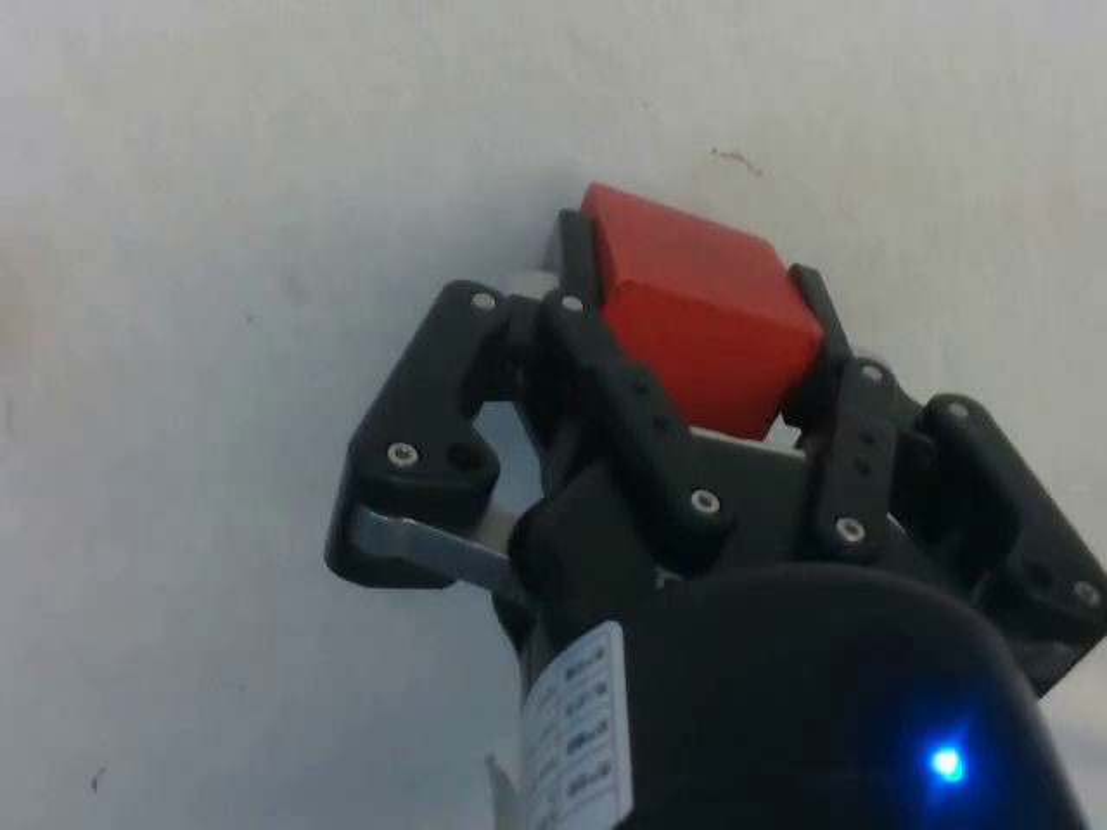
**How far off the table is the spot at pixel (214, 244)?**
It's 0.0 cm up.

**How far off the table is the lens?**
It's 28.2 cm up.

